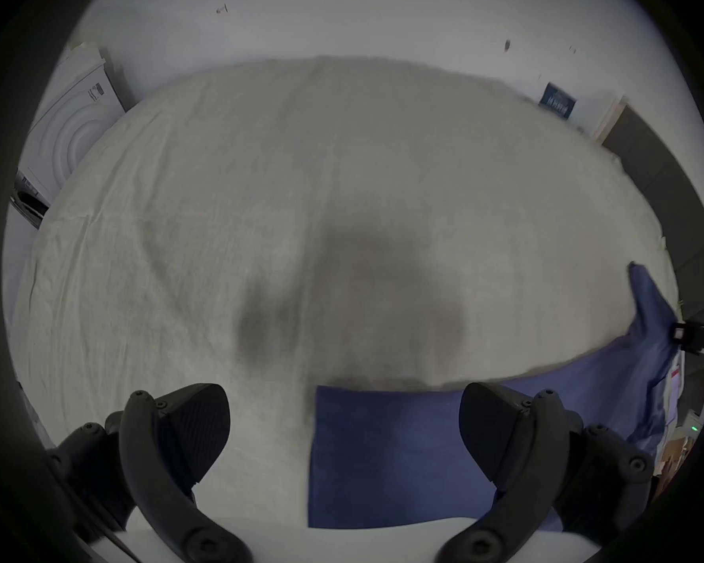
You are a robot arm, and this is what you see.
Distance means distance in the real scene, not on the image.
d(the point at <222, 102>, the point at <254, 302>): 419mm
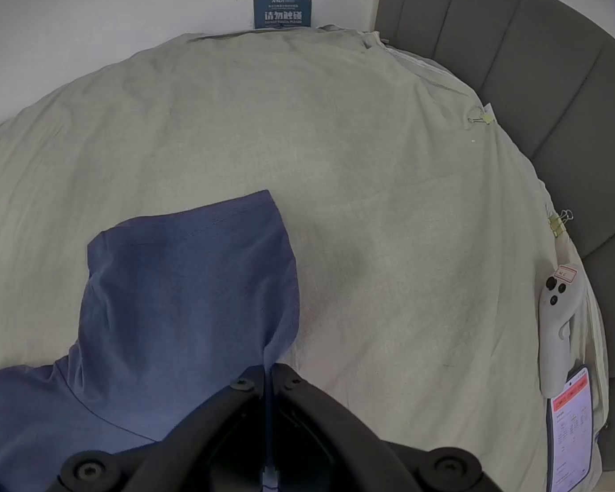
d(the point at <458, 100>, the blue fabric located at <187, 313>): 469mm
